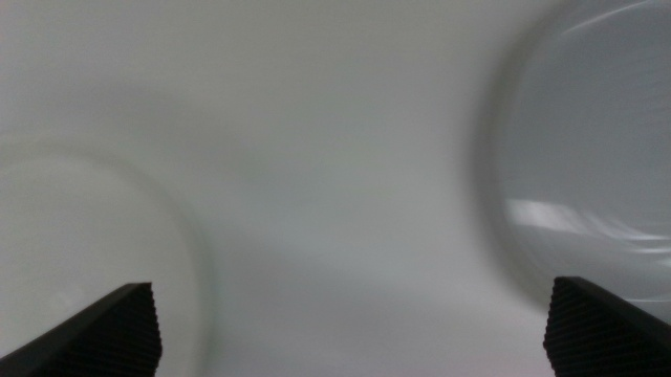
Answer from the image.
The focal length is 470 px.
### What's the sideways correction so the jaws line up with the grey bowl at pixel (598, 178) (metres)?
Right 0.136 metres

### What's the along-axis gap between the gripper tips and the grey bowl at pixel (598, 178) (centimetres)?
14.7 centimetres

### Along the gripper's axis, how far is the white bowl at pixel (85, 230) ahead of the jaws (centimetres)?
13.1 centimetres

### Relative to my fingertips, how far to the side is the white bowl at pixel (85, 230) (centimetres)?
Left 14.2 centimetres

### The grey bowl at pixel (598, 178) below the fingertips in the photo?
No

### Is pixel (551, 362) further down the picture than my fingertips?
Yes

